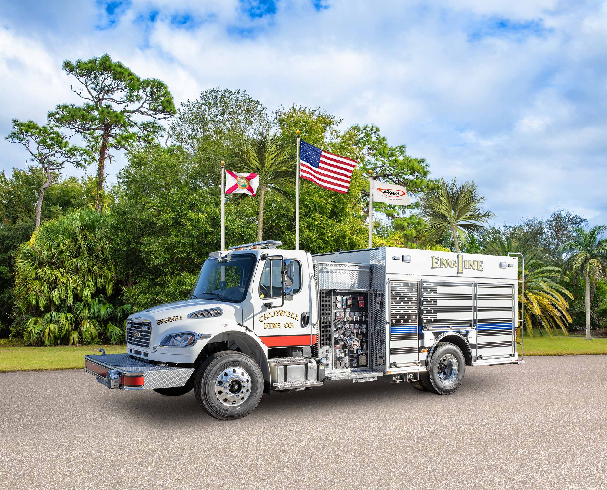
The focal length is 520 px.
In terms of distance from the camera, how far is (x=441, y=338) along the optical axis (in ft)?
32.5

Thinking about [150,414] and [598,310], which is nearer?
[150,414]

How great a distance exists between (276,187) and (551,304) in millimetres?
15419

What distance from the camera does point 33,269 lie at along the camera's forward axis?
69.8 feet

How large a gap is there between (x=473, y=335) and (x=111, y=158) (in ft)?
111

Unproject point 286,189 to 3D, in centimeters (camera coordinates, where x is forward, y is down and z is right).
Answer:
(2016, -215, -66)

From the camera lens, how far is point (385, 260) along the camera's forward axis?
30.5 ft

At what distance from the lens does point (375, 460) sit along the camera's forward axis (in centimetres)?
577

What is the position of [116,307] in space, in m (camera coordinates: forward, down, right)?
(22.30, 2.68, -7.99)

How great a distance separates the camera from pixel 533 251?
3419 cm

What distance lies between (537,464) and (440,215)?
17217mm

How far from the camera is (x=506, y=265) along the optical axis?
11.3 meters

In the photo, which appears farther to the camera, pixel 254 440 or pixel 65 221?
pixel 65 221

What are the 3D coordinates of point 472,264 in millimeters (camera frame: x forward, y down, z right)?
(10617, 406, 3443)

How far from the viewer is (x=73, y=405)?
27.9ft

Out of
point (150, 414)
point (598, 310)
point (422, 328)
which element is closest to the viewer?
point (150, 414)

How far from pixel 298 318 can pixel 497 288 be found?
499 centimetres

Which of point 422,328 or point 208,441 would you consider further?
point 422,328

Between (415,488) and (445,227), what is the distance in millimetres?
18009

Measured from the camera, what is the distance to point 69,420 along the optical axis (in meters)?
7.53

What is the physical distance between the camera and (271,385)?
7961 millimetres

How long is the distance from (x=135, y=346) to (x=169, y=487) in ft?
11.7

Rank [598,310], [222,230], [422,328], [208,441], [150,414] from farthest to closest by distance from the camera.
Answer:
[598,310] > [222,230] > [422,328] > [150,414] > [208,441]
